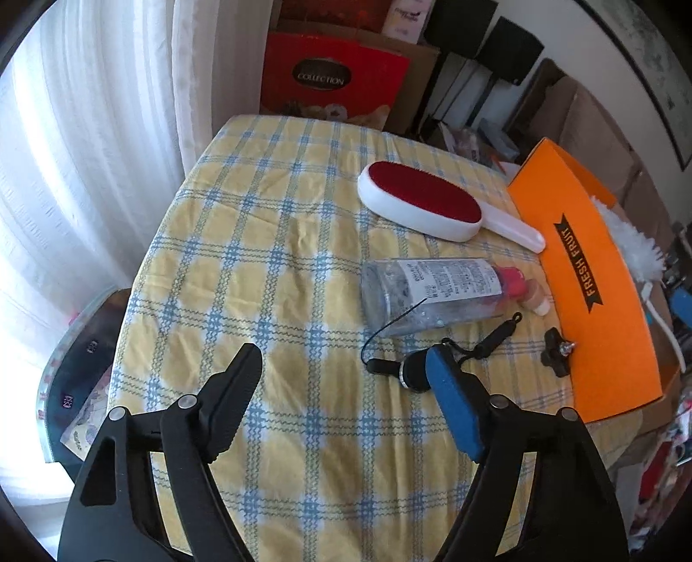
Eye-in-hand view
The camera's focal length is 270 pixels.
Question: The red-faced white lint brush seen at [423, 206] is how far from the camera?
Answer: roughly 181 millimeters

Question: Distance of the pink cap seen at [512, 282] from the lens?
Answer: roughly 163 millimeters

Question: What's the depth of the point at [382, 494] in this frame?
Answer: roughly 104 millimeters

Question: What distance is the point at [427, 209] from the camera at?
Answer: roughly 181 millimeters

